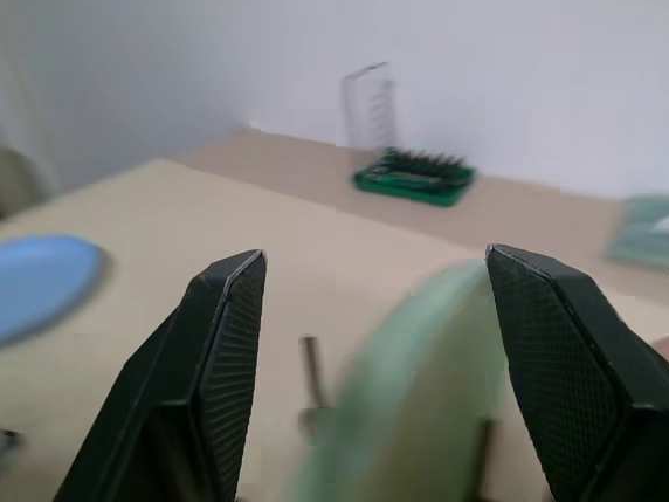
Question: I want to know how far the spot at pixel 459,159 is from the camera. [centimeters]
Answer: 69.2

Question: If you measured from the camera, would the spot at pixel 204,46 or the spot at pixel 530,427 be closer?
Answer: spot at pixel 530,427

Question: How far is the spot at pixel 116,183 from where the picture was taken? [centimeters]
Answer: 78.3

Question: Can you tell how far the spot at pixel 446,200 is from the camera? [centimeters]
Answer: 60.3

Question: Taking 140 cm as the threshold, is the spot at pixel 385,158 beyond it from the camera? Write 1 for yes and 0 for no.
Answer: 0

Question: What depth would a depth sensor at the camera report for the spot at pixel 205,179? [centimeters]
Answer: 75.7

